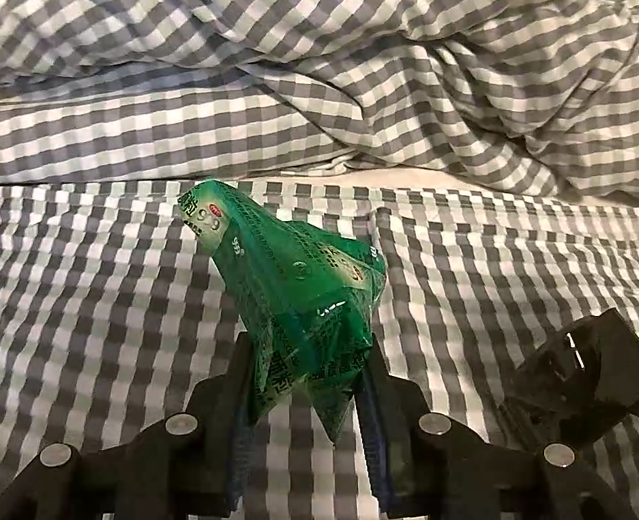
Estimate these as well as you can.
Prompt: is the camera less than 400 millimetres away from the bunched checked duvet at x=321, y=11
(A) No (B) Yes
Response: B

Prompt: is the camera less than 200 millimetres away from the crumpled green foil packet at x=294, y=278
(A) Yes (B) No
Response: A

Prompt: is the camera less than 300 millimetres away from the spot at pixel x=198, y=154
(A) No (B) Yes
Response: B

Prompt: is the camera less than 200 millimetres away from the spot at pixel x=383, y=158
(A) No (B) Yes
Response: A

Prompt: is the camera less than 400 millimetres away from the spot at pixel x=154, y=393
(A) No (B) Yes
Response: B

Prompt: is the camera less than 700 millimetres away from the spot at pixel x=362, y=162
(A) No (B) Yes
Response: B

